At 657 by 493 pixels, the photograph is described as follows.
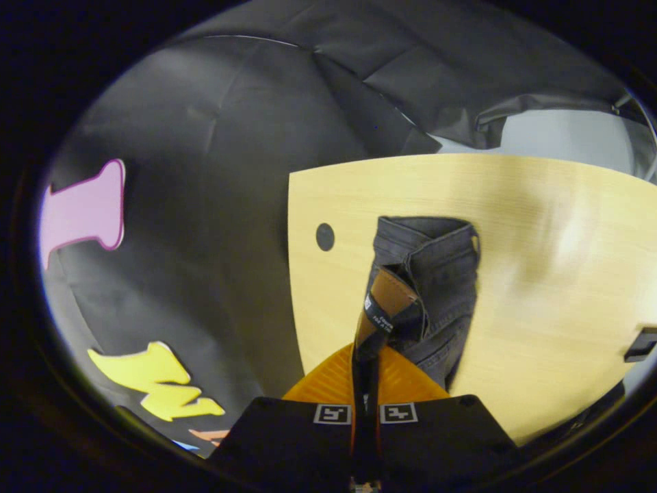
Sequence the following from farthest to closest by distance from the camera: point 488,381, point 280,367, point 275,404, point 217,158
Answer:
point 280,367 → point 217,158 → point 488,381 → point 275,404

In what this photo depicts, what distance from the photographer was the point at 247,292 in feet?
1.630

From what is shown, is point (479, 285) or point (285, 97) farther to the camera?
point (285, 97)

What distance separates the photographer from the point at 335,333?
1.570ft

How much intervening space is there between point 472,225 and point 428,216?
6.1 centimetres

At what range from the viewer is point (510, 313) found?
0.643 feet

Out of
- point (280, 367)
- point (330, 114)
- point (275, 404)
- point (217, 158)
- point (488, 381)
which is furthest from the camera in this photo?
point (280, 367)

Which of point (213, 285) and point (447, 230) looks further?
point (213, 285)

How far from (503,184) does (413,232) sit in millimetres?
138

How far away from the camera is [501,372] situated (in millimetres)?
199

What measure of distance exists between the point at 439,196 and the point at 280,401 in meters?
0.292

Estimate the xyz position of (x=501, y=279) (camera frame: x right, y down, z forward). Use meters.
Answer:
(0.209, 0.046, 0.204)

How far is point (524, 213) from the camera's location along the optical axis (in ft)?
0.553

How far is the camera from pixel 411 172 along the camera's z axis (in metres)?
0.285

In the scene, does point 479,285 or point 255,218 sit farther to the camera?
point 255,218

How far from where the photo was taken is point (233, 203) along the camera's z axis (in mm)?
434

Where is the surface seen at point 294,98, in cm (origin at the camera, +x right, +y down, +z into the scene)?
(-9.9, -39.6, 40.3)

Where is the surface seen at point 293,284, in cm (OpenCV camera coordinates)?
(-9.4, 11.3, 57.1)

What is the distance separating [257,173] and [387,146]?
452mm

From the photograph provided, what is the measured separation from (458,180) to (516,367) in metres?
0.321

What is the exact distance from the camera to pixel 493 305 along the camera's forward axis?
21.5 cm

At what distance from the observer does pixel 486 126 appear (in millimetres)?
653

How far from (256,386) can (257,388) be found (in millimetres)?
12
